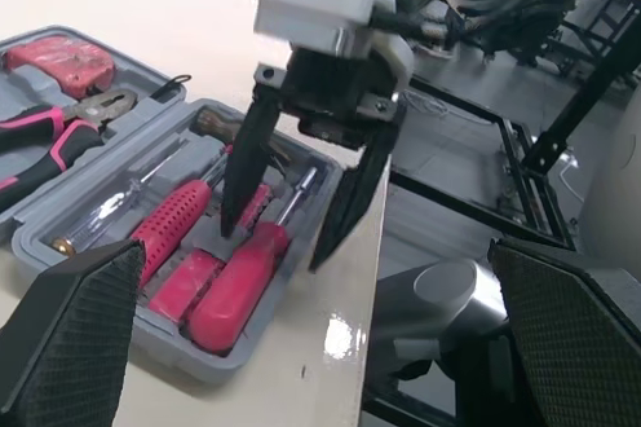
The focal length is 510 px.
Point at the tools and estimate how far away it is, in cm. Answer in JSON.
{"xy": [169, 229], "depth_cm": 26.2}
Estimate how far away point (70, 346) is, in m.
0.069
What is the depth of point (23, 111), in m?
0.292
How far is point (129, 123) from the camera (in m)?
0.320
